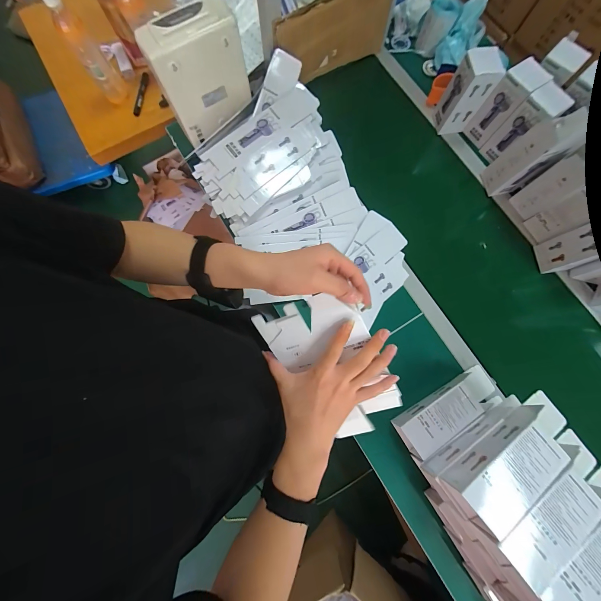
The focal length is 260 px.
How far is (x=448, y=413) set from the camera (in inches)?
20.70

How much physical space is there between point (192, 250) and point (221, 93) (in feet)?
1.63

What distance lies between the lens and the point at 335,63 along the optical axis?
738mm

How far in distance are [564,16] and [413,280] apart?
1.22 meters

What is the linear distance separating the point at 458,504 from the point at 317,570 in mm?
765

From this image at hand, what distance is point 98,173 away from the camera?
1388 millimetres

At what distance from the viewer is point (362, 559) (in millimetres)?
895

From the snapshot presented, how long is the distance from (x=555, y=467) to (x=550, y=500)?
4.6 cm

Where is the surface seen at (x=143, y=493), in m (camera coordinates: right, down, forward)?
(-0.153, 0.189, 0.256)

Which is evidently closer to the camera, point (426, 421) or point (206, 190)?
point (426, 421)

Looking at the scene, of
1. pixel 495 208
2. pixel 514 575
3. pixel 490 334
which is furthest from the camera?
pixel 490 334

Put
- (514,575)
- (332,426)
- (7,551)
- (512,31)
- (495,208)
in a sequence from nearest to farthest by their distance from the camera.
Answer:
(7,551) → (332,426) → (514,575) → (495,208) → (512,31)

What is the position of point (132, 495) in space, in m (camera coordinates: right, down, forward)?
(-0.162, 0.188, 0.252)

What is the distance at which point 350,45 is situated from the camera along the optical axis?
2.335 ft

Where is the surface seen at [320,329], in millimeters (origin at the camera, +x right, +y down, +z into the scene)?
(27, 38, 349)

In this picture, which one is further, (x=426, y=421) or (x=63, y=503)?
(x=426, y=421)

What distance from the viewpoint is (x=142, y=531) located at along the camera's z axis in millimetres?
238

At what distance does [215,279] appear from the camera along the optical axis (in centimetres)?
34.1

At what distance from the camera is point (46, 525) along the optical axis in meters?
0.22

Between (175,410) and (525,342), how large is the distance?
102.2 centimetres

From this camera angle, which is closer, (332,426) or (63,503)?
(63,503)

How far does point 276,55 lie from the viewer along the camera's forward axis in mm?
615

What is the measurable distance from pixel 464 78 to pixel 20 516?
1001mm
